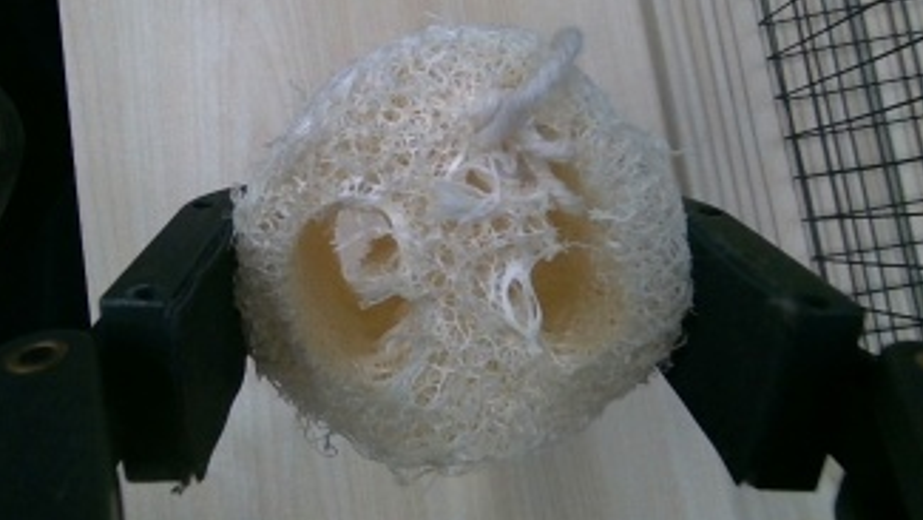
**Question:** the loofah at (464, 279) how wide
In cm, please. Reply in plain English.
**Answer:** Around 5.3 centimeters across.

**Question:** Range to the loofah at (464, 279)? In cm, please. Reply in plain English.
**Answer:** The camera is 6.9 centimeters from the loofah at (464, 279).

